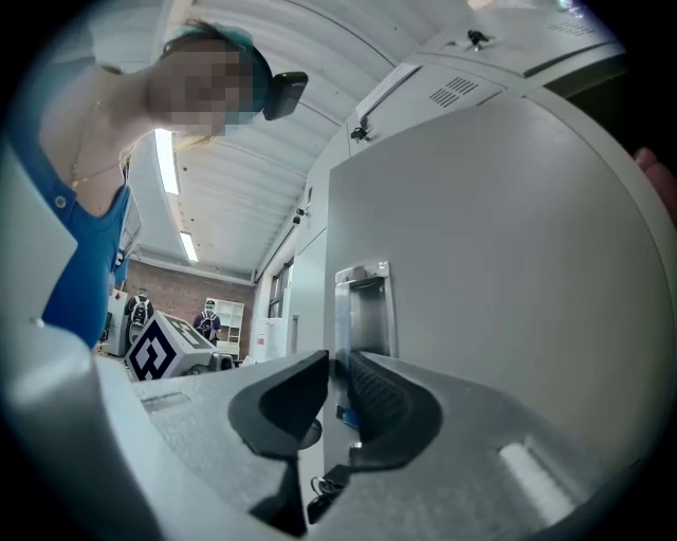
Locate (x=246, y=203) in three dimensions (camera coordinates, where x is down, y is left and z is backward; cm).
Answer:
(-101.7, 138.5, -209.1)

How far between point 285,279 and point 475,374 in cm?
339.8

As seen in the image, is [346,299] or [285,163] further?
[285,163]

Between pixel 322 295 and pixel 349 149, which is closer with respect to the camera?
pixel 322 295

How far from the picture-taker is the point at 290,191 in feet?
6.521

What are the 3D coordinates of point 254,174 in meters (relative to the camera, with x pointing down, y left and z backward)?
(-1.200, 1.059, -1.674)

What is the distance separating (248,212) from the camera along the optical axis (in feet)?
7.485

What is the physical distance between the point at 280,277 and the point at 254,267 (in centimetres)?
129.9

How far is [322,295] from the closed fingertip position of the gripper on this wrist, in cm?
19.3

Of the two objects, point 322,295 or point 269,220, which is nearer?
point 322,295

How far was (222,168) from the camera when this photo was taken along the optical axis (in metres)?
1.502

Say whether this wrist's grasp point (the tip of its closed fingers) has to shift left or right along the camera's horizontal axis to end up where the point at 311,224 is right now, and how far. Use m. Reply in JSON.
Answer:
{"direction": "left", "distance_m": 0.073}

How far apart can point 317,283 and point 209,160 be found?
7.410 feet

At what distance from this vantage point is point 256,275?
4.151m

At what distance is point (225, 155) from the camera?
53.57 inches

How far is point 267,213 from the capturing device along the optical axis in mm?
2352

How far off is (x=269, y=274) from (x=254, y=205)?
1959 millimetres

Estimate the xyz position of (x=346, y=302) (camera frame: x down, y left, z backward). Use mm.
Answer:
(24, -5, -122)

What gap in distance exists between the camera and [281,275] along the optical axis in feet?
11.403

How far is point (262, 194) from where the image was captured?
198.7 centimetres

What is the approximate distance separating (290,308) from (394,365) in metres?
0.390

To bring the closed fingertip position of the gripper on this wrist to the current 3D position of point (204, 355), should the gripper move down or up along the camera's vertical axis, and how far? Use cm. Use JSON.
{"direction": "down", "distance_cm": 3.2}

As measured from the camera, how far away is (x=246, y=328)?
3694 mm

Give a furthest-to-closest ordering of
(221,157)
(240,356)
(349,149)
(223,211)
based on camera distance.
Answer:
(240,356) → (223,211) → (221,157) → (349,149)

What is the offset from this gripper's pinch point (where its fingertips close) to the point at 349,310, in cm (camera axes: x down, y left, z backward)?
(-2.3, -1.4, -1.3)

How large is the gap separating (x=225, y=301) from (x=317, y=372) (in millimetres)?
4653

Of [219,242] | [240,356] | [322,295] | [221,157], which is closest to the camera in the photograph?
[322,295]
